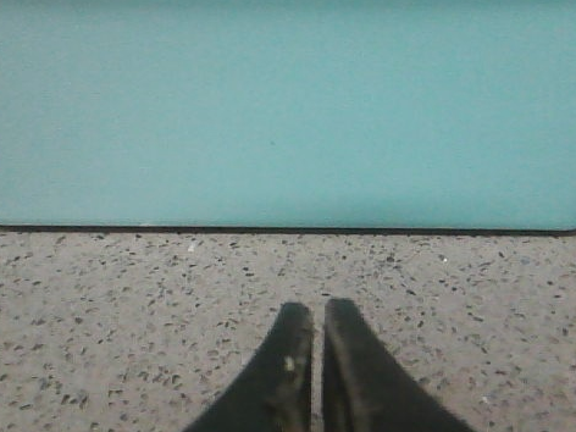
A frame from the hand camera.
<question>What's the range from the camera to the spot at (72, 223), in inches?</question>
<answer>8.4 inches.</answer>
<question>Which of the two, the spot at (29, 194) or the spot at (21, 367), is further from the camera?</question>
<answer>The spot at (29, 194).</answer>
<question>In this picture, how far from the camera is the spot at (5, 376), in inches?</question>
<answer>6.7 inches.</answer>
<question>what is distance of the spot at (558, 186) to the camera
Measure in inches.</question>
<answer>7.6 inches.</answer>
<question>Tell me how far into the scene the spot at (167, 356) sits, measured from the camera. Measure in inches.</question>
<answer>6.8 inches.</answer>
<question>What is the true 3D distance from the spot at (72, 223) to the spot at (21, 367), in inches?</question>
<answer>2.3 inches.</answer>
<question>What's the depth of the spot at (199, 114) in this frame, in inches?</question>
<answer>7.2 inches.</answer>
